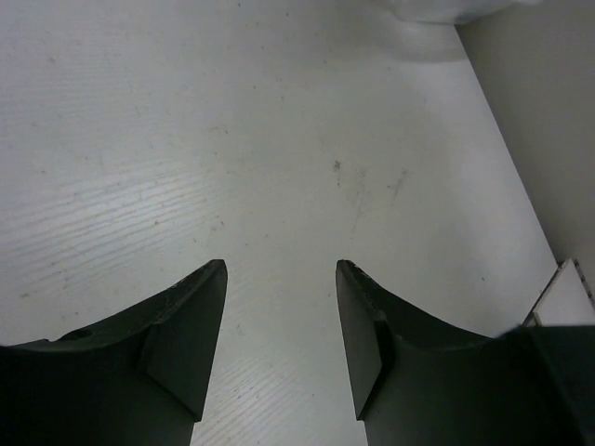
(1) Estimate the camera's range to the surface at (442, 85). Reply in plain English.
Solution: The camera sees the surface at (442, 85) at a depth of 19.1 in.
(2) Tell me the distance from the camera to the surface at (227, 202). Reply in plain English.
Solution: Along the camera's viewing axis, the surface at (227, 202) is 10.0 in out.
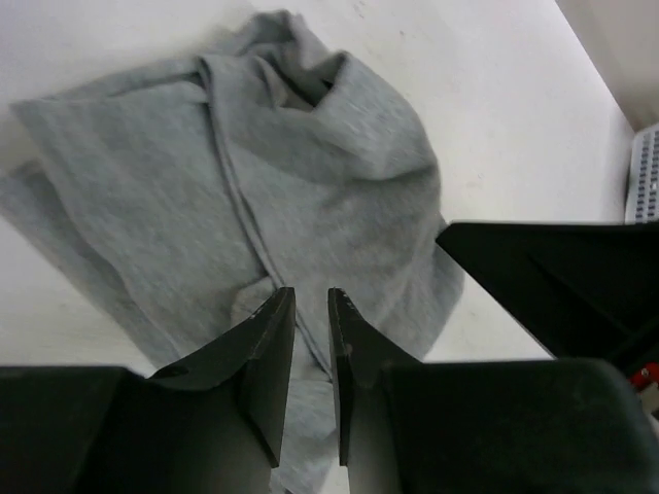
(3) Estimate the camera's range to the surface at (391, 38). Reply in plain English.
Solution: The camera sees the surface at (391, 38) at a depth of 11.1 in.
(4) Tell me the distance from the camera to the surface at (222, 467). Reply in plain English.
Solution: Along the camera's viewing axis, the surface at (222, 467) is 2.6 in out.
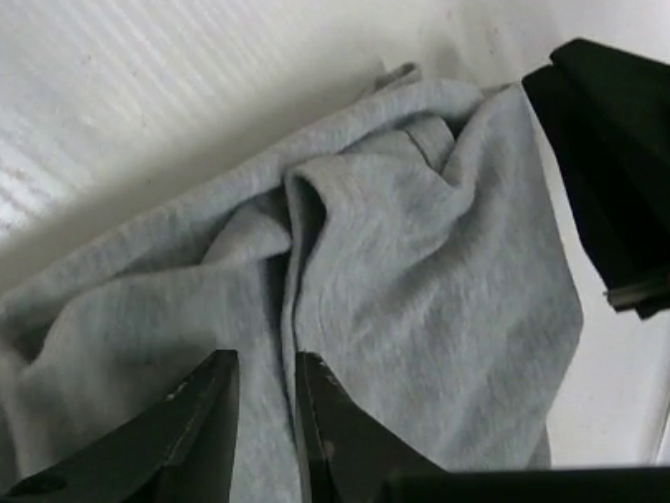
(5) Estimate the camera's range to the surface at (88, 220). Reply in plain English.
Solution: The camera sees the surface at (88, 220) at a depth of 5.1 in.
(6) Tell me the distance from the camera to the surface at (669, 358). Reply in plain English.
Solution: Along the camera's viewing axis, the surface at (669, 358) is 24.2 in out.
